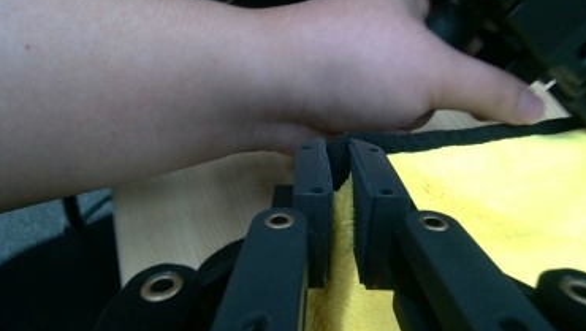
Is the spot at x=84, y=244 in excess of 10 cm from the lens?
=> yes
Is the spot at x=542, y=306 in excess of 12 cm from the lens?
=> no
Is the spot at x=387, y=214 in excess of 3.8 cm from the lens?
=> yes
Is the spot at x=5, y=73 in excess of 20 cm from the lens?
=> no
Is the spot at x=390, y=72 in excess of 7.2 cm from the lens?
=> yes
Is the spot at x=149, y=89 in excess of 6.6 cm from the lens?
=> yes
